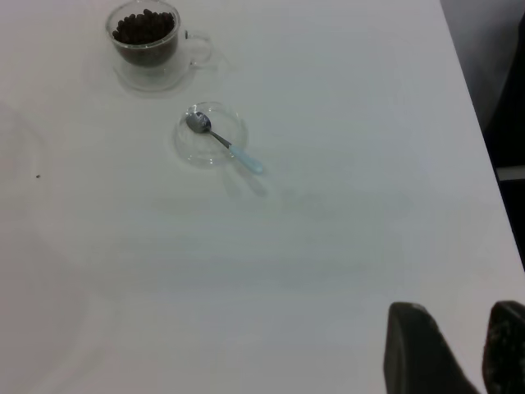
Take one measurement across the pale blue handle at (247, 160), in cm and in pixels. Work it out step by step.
Real size ≈ 5.0 cm
Opposite edges: (229, 146), (262, 172)
Size in the image = √((262 − 229)² + (172 − 146)²) = 42 px
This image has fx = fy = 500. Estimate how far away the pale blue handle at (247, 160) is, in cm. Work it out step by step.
Depth = focal length × real size / size in the image = 500 × 5.0 / 42 = 59.5 cm
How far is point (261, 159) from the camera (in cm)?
56.7
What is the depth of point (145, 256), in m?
0.505
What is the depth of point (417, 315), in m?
0.115
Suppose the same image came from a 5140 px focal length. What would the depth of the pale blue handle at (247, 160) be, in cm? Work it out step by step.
Depth = focal length × real size / size in the image = 5140 × 5.0 / 42 = 611.9 cm
